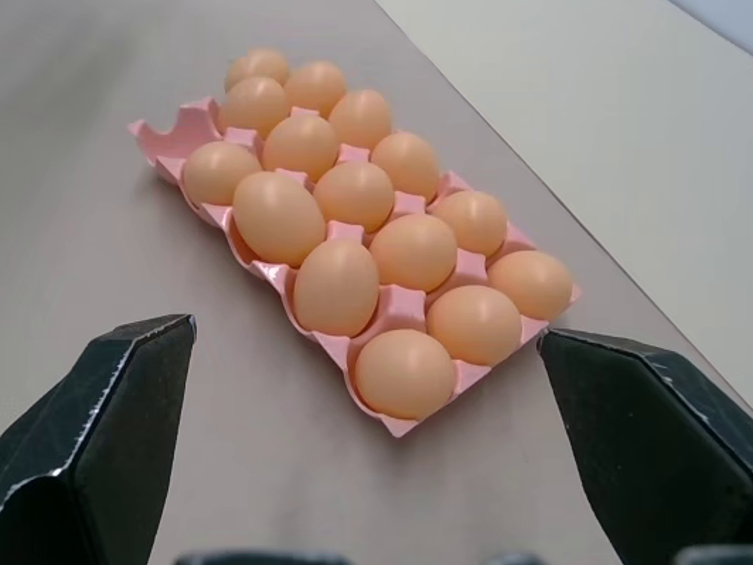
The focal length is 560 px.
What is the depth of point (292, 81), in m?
0.356
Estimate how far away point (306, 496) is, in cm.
22.5
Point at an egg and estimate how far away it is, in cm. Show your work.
Position in the image: (279, 220)
Edge pixels: (241, 181), (310, 250)
Size in the image = √((310 − 241)² + (250 − 181)²) = 98 px
Actual size ≈ 4.8 cm
Distance from the camera = focal length × actual size ÷ size in the image = 560 × 4.8 ÷ 98 = 27.4 cm
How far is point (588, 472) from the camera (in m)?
0.087
